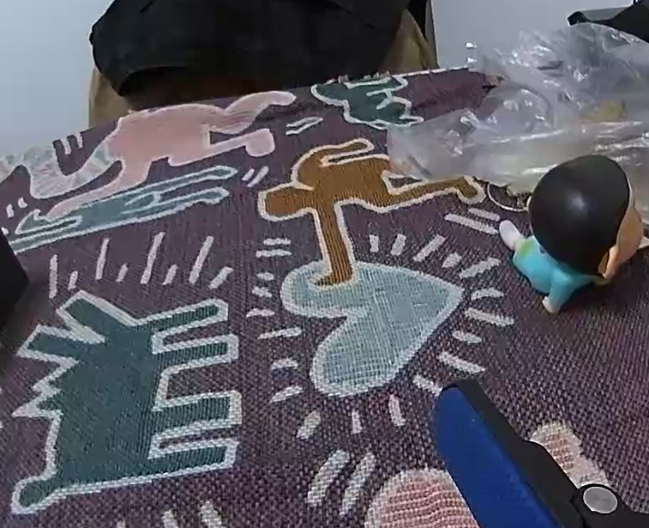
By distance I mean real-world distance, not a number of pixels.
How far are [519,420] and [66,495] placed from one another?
0.762 feet

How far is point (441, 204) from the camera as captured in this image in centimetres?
39.7

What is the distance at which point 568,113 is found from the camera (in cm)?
33.1

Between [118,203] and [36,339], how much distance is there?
17.6 cm

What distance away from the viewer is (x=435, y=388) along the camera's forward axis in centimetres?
26.9

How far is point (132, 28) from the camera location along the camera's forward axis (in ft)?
2.280

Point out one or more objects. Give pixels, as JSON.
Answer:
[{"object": "crumpled clear plastic bag", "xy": [582, 109]}]

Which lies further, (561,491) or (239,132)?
(239,132)

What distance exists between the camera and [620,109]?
33.1 cm

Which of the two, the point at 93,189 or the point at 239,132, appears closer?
the point at 93,189

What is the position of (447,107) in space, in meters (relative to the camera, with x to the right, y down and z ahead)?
(0.131, -0.157, 0.520)

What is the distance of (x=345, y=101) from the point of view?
54.8 centimetres

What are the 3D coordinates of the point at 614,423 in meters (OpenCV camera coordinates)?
(0.151, 0.080, 0.232)

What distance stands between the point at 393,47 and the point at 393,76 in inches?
5.95

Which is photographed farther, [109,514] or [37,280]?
[37,280]

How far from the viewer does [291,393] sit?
0.280m

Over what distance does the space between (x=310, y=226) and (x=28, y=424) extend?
9.59 inches

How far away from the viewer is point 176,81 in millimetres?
731
